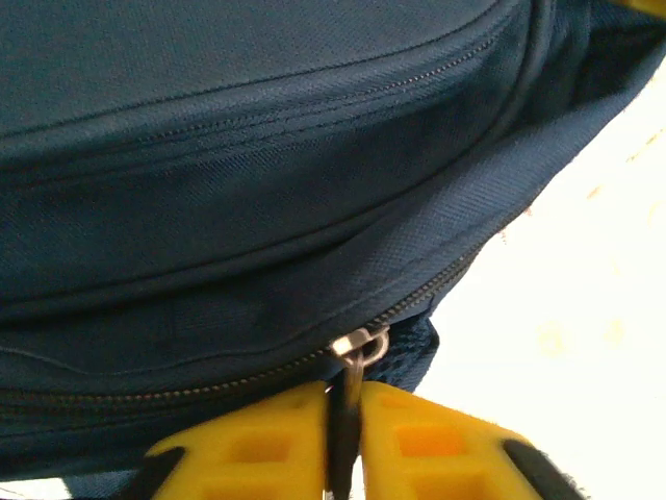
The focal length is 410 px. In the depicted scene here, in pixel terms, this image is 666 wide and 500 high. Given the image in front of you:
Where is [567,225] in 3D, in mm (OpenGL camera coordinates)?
(114, 12, -199)

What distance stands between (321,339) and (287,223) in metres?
0.030

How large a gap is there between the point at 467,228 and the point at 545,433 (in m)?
0.164

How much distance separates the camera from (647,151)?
0.697ft

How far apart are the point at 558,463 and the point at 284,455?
198 mm

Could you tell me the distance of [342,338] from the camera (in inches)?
3.54

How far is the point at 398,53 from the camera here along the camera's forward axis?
0.318 feet

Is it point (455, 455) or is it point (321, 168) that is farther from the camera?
point (321, 168)

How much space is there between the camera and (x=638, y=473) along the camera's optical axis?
222 millimetres

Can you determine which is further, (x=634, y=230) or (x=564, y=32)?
(x=634, y=230)

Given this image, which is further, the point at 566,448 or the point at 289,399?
the point at 566,448

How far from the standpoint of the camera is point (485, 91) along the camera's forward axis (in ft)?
0.370

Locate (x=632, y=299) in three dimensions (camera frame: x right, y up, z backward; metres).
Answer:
(0.158, -0.026, -0.214)

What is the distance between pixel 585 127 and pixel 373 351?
73 millimetres

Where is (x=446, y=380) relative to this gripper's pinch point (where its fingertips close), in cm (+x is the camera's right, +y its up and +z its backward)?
(4.8, -2.4, -8.9)

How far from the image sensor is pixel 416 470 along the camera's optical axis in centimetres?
5.8

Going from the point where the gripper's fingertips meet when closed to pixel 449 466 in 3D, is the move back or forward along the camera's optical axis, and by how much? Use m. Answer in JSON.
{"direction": "back", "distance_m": 0.035}

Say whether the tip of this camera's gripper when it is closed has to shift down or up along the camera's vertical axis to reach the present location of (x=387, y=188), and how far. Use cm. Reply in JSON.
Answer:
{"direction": "up", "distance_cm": 5.1}

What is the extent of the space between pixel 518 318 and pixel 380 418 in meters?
0.145

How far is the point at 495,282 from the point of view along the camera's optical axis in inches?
7.39

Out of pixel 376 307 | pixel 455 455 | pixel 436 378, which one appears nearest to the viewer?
pixel 455 455

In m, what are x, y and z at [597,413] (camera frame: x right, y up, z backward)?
(0.138, -0.085, -0.211)

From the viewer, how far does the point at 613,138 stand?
205 millimetres

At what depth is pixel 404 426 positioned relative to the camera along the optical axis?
70mm

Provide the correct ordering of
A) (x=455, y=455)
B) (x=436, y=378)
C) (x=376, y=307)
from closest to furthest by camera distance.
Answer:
(x=455, y=455) < (x=376, y=307) < (x=436, y=378)

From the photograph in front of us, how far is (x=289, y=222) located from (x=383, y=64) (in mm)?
44

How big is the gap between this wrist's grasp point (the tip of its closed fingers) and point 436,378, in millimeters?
100
